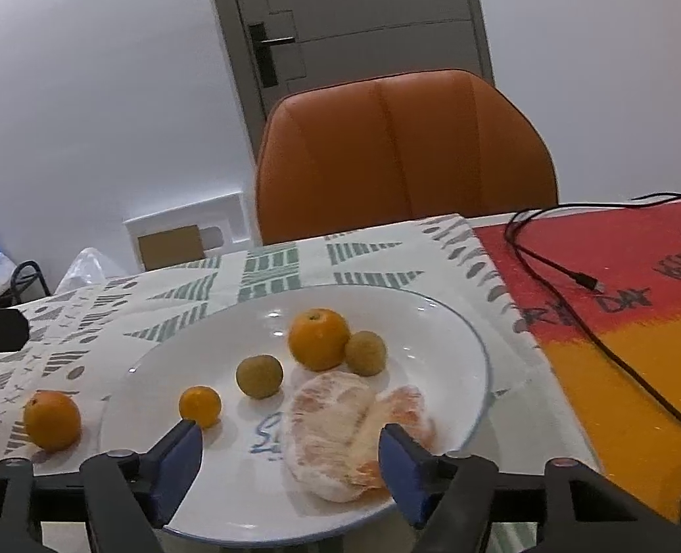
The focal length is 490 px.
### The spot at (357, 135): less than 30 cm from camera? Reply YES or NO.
NO

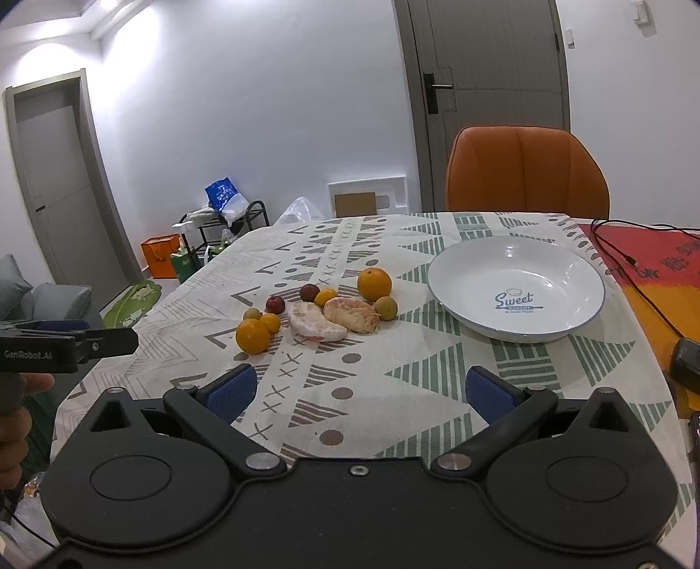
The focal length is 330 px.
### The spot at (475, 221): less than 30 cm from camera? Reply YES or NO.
NO

